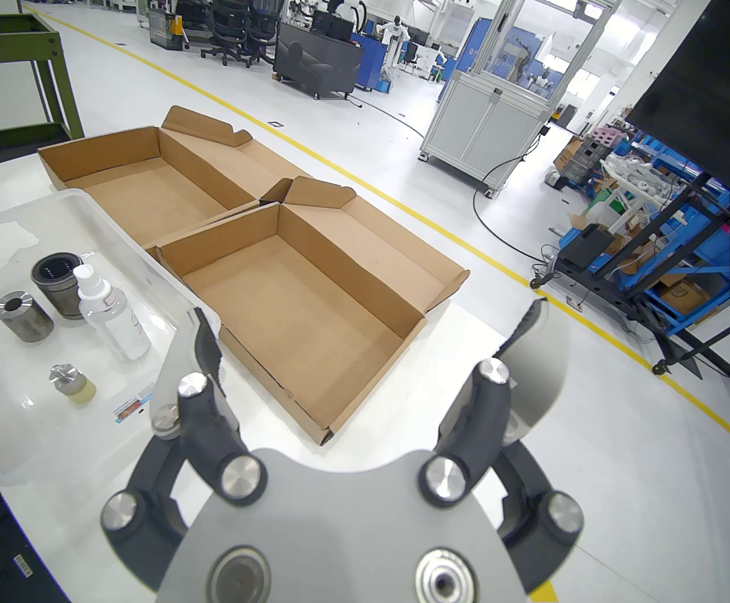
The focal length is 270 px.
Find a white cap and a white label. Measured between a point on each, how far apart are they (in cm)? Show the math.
White cap: pixel (97, 294), depth ≈ 24.1 cm
White label: pixel (125, 327), depth ≈ 27.8 cm
Offset across the image ≈ 3.6 cm
Depth offset = 27.8 - 24.1 = 3.7 cm
Straight-line distance = √(offset across the image² + depth offset²) = √(3.6² + 3.7²) = 5.2 cm
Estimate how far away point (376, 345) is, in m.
0.425
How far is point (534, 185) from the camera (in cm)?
328.6
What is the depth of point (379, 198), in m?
2.028
